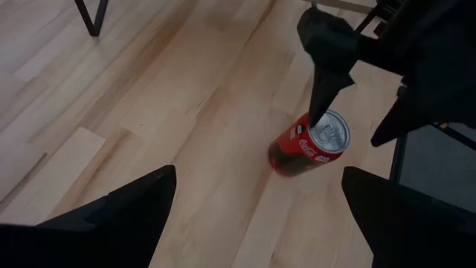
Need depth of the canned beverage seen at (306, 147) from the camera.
27 centimetres
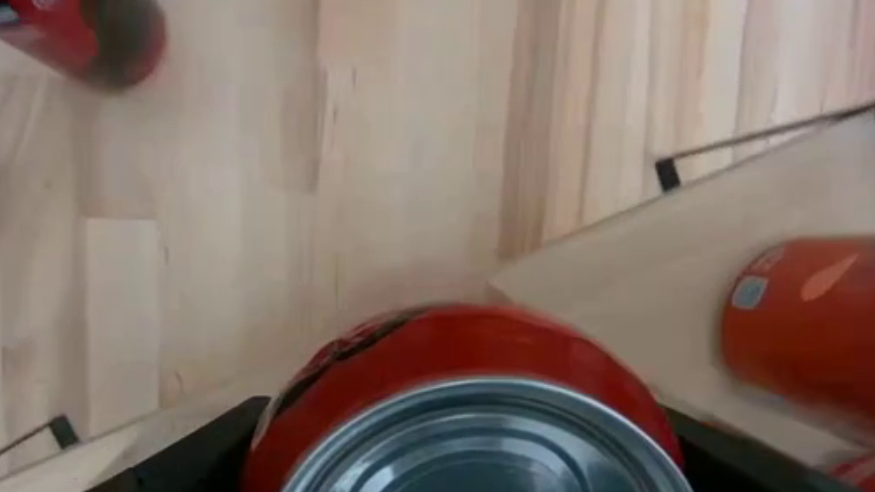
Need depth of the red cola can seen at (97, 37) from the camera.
26 centimetres
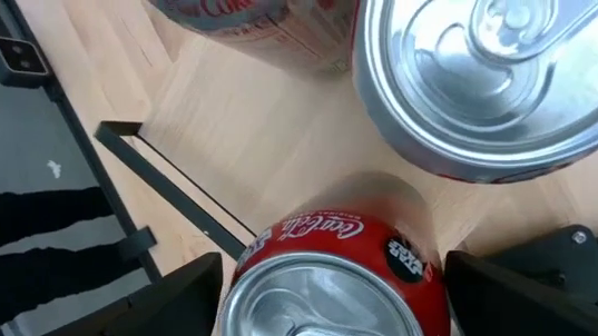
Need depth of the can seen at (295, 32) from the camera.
11 centimetres
